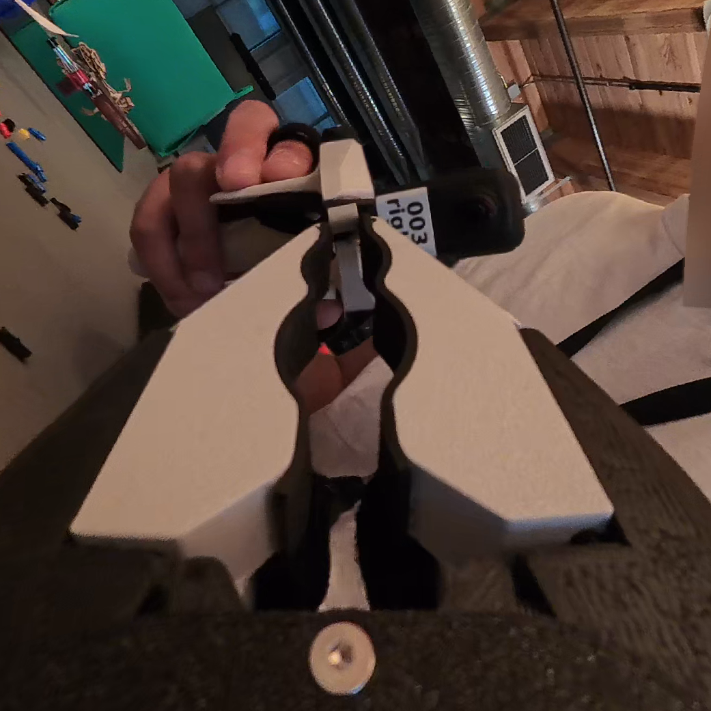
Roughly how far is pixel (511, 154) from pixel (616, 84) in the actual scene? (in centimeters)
roughly 82.7 centimeters

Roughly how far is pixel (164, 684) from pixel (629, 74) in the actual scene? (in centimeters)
roughly 432.1 centimeters

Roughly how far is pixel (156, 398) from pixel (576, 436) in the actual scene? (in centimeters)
roughly 6.0 centimeters

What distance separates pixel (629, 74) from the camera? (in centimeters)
roughly 344.1 centimeters

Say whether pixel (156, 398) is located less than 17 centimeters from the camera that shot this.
yes

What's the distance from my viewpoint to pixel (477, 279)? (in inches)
roughly 16.4 inches

